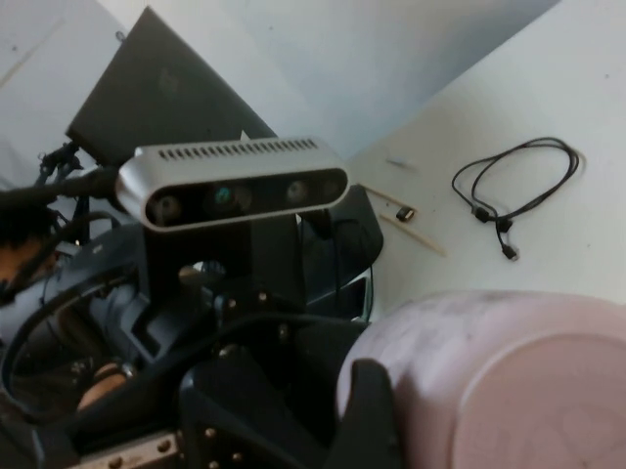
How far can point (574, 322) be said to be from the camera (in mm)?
113

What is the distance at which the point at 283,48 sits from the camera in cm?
103.2

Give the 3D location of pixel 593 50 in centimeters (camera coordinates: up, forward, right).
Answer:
(27.9, 84.4, 39.8)

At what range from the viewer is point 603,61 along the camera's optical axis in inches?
31.99

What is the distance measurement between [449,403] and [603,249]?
0.570 metres

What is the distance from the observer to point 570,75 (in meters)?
0.844

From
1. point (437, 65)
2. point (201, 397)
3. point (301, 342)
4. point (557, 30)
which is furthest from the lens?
point (437, 65)

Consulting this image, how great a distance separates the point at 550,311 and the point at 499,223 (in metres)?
0.652

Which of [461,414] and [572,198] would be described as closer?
[461,414]

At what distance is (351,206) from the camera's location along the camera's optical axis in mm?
981

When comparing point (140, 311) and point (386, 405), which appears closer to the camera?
point (386, 405)

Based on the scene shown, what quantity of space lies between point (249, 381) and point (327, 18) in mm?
928

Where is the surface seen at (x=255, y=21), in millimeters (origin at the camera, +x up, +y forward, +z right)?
(379, 999, -93)

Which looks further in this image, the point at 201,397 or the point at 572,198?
the point at 572,198

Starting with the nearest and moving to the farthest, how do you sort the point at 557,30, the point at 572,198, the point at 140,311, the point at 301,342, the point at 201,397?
the point at 201,397, the point at 301,342, the point at 140,311, the point at 572,198, the point at 557,30

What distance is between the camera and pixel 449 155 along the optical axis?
0.927 metres

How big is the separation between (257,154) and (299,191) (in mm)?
21

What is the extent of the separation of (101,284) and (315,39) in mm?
849

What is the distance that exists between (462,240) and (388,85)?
433mm

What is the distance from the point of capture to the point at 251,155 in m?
0.217

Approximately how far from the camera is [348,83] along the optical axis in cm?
108.2

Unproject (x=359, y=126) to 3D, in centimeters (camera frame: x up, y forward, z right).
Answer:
(23.2, 113.9, 9.3)

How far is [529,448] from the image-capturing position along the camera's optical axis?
111 millimetres
